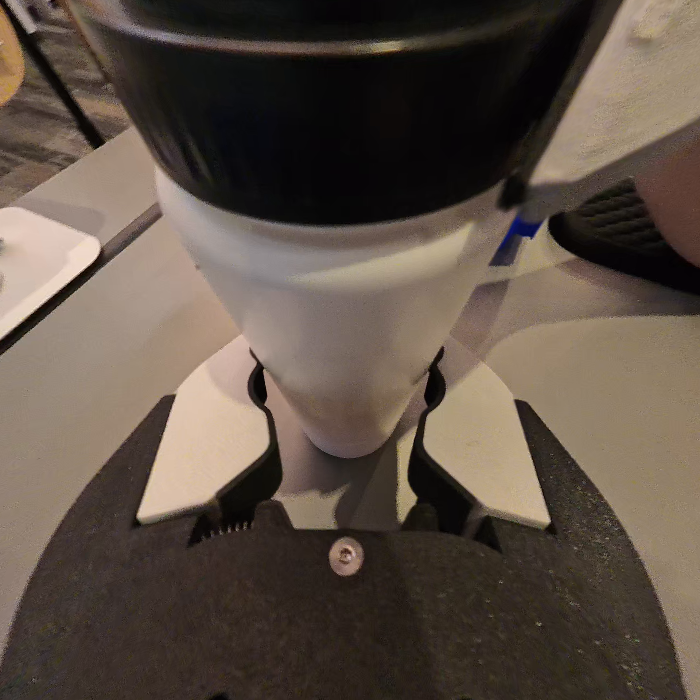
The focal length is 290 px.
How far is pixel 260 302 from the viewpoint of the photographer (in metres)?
0.057

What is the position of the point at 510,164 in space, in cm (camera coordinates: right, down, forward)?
(2.3, -2.7, 4.3)

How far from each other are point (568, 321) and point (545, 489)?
24.5cm

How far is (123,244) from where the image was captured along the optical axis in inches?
12.09

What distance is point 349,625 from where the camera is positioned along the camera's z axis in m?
0.042

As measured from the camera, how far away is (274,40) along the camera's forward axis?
0.084 ft

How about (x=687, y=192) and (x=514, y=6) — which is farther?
(x=687, y=192)

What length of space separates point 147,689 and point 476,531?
0.059m

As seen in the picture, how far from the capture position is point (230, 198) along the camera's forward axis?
1.58 inches

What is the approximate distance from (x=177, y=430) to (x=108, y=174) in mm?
457

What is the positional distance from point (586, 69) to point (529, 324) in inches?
9.95

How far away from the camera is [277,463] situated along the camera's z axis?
0.247 ft

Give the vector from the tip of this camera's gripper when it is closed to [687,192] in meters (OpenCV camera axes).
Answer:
(0.224, -0.096, 0.049)

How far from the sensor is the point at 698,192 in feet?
0.621

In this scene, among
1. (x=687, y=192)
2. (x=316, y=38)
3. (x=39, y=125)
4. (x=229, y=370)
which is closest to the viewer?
(x=316, y=38)

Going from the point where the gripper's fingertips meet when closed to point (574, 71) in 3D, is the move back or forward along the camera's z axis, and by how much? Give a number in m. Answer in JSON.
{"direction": "back", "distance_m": 0.109}

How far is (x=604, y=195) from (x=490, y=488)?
37.8cm

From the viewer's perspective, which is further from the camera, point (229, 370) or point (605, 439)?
point (605, 439)

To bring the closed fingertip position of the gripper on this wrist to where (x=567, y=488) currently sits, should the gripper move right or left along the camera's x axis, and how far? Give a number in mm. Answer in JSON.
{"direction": "right", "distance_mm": 49}

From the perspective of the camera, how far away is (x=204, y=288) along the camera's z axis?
277 mm

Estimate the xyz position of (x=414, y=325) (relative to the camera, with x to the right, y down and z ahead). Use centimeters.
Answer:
(1.4, -0.5, 6.2)

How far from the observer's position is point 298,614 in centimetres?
4.3

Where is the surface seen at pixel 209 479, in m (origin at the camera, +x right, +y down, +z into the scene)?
(-0.031, 0.029, 0.065)

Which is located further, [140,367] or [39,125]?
[39,125]

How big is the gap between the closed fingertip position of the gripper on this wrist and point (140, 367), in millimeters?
196

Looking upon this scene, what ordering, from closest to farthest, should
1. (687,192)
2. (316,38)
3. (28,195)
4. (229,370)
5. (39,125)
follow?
(316,38), (229,370), (687,192), (28,195), (39,125)
